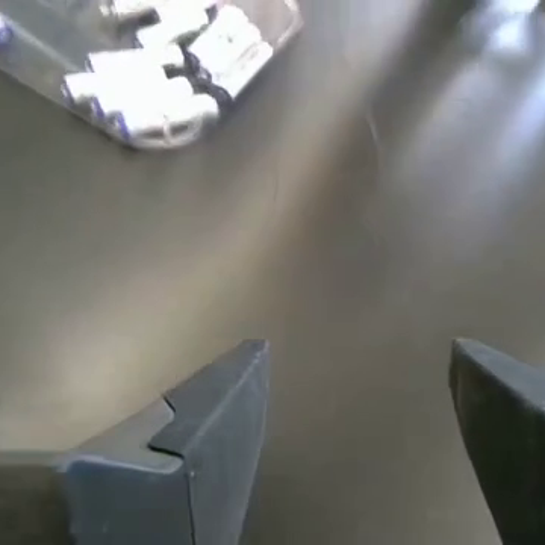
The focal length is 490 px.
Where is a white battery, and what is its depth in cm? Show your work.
Location: (121, 97)
Endpoints: (91, 107), (189, 81)
Span in pixels = sqrt((189 - 91)^2 + (107 - 81)^2) = 101 px
Real span ≈ 4.5 cm
Distance from the camera = focal length * real span / span in pixels = 490 * 4.5 / 101 = 21.8 cm
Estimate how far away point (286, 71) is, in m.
0.257
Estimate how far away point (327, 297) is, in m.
0.213
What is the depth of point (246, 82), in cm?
24.4
